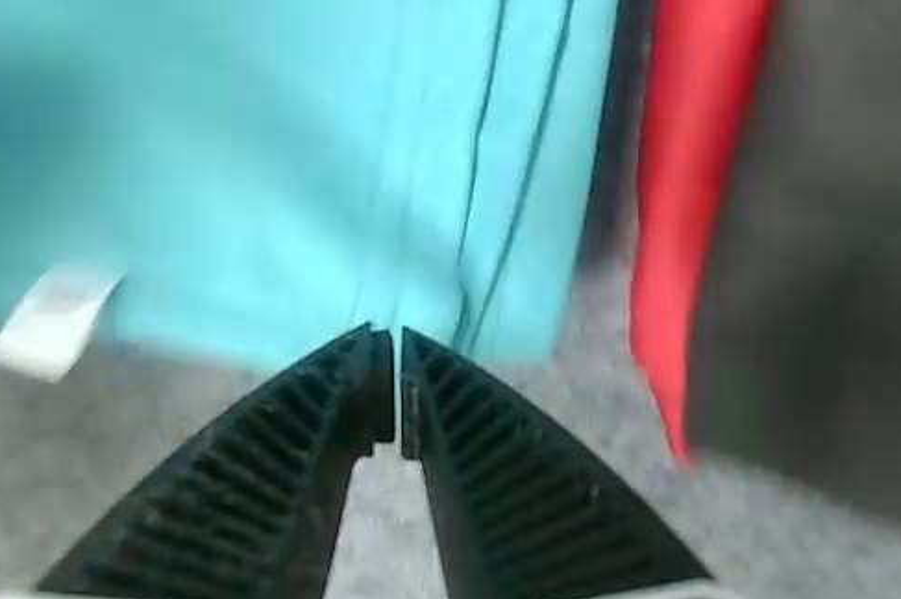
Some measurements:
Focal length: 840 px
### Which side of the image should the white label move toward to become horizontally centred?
Right.

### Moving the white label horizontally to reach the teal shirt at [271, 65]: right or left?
Right.

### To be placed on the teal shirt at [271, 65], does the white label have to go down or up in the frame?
Up.

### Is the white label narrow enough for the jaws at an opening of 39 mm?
Yes.

